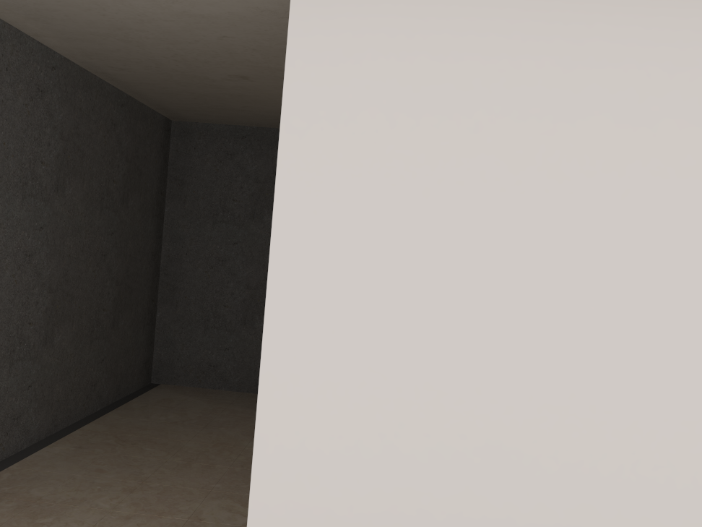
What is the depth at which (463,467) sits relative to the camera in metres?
2.13

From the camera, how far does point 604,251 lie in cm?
209

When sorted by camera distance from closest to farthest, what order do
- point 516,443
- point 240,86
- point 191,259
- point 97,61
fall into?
point 516,443 < point 97,61 < point 240,86 < point 191,259

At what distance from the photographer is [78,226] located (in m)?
4.47

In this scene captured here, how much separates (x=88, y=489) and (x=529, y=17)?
318 centimetres

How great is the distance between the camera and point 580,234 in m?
2.10

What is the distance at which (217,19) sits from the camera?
317 centimetres

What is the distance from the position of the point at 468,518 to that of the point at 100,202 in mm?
3696

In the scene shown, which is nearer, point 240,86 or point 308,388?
point 308,388

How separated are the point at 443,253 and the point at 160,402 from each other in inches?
158

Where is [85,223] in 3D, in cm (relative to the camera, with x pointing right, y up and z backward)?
(-189, 28, -456)

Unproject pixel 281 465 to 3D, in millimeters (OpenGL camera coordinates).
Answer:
(-237, -686, -2179)

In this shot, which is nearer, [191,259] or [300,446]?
[300,446]

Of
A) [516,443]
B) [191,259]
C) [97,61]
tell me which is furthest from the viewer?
[191,259]

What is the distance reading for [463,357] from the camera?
213 centimetres

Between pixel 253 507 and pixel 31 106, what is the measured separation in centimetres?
285

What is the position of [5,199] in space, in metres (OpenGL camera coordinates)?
(-1.95, 0.36, -3.62)

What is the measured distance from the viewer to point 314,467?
2170mm

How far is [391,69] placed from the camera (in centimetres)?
213

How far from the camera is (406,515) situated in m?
2.15

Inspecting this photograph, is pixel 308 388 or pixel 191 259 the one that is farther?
pixel 191 259

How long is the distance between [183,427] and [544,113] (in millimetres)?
3680

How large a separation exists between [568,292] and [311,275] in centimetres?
85
